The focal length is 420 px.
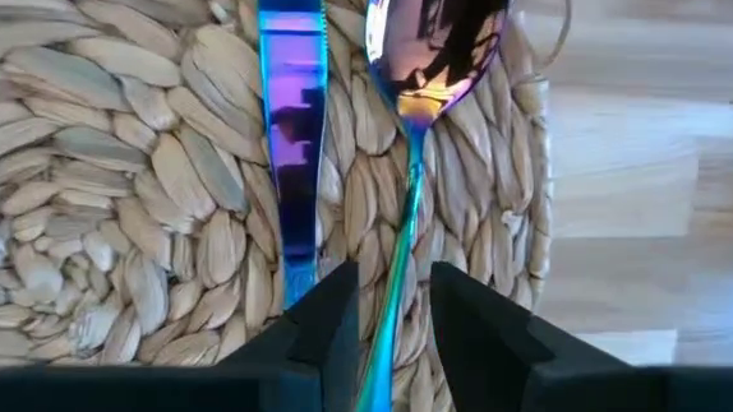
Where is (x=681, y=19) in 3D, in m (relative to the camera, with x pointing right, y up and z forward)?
(0.122, 0.072, 0.162)

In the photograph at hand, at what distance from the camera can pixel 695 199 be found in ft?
0.58

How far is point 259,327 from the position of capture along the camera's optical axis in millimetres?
147

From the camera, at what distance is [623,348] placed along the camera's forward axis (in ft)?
0.61

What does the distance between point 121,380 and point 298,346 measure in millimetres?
31

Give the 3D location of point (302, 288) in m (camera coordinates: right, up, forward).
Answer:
(-0.022, -0.028, 0.142)

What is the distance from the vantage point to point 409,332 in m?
0.16

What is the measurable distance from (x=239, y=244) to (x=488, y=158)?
0.09 m

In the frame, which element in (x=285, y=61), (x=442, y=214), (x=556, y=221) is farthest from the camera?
(x=556, y=221)

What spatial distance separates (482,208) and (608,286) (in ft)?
0.25

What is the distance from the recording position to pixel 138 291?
13.7 centimetres

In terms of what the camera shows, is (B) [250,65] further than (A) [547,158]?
No

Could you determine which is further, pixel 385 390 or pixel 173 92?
pixel 385 390

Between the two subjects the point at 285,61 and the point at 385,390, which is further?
the point at 385,390

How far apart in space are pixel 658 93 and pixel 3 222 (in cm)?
23.9

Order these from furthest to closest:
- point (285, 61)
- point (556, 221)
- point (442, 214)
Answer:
1. point (556, 221)
2. point (442, 214)
3. point (285, 61)

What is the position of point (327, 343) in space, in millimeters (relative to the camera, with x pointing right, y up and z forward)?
(-6, -21, 62)

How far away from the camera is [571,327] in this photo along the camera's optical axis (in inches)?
7.11

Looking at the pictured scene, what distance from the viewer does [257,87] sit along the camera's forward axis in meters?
0.13

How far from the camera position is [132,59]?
0.12 meters

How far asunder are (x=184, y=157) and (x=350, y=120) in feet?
0.18

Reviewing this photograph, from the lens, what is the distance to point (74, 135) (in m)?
0.13
